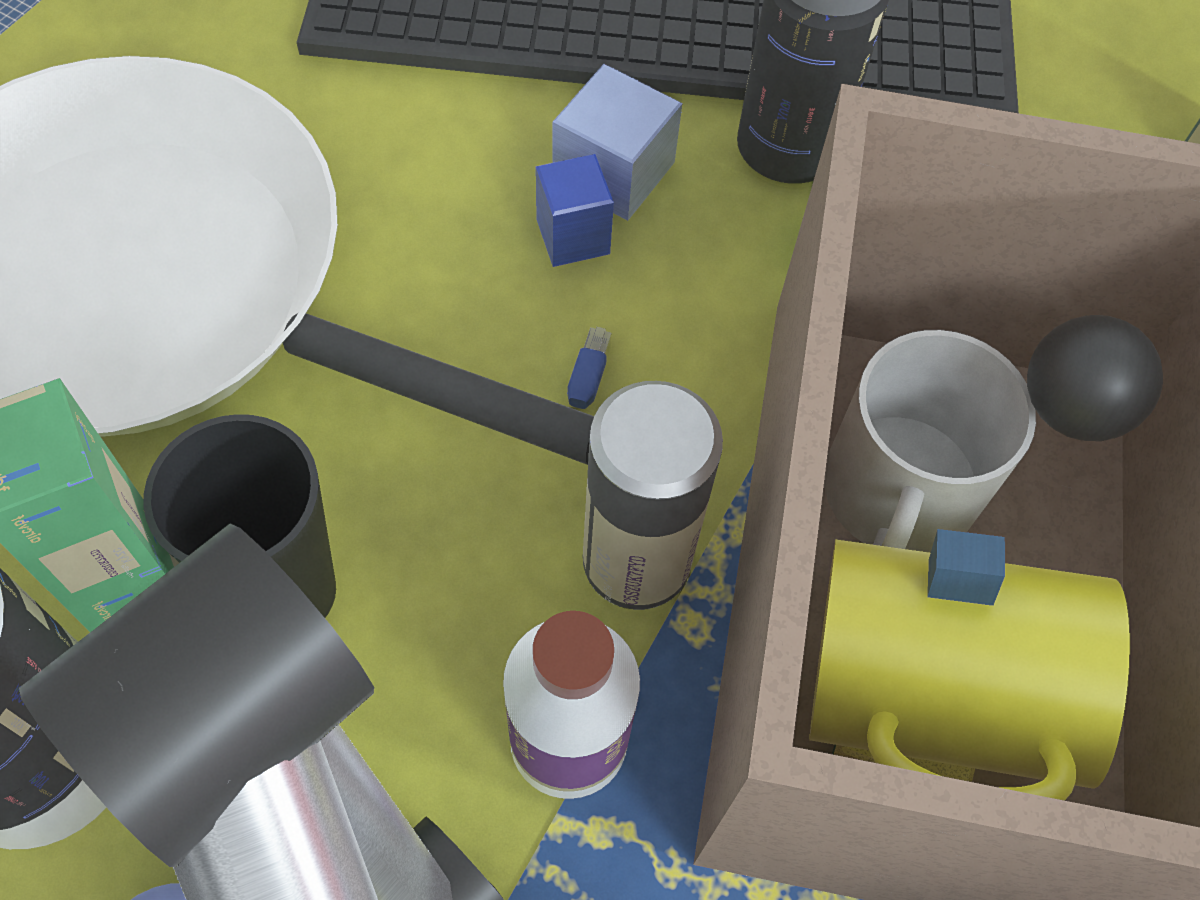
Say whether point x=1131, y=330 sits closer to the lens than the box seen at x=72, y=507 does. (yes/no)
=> no
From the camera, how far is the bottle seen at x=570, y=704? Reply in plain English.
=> It's about 0.462 m away.
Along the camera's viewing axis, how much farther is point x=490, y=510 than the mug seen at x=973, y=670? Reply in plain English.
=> The gap is 0.148 m.
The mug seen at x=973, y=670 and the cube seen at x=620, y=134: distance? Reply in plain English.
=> Somewhere around 0.347 m.
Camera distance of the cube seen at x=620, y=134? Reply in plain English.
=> I'd say 0.668 m.
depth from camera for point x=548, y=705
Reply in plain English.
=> 0.465 m.
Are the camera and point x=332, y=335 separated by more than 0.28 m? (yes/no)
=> yes
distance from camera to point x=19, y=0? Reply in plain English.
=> Roughly 1.681 m.
